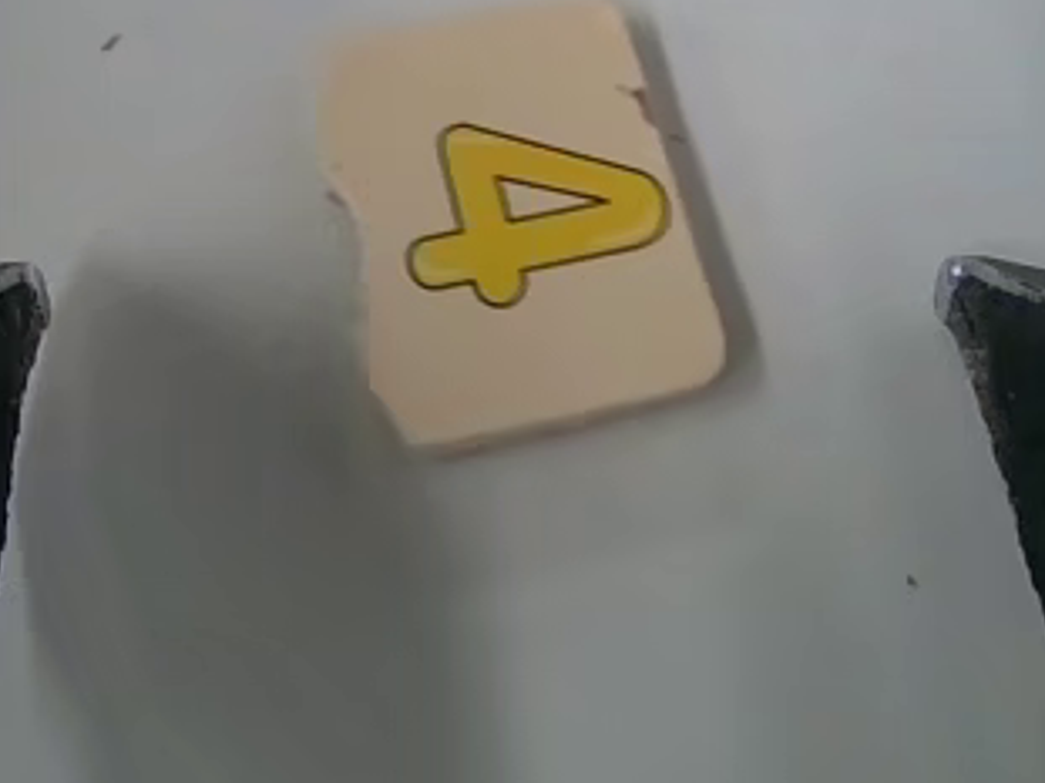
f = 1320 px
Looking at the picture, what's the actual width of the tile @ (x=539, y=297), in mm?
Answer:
27 mm.
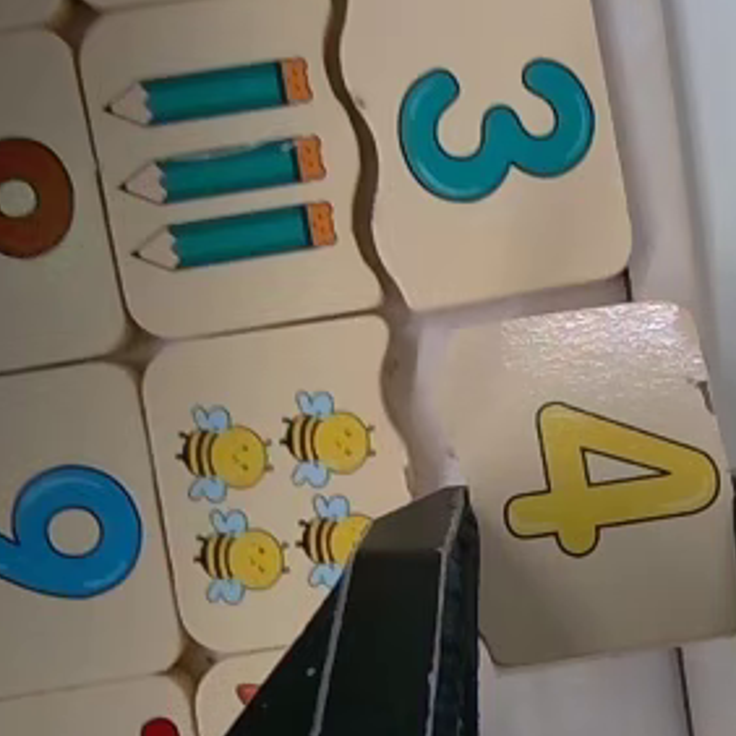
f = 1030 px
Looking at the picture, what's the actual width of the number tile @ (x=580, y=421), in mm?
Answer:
25 mm.
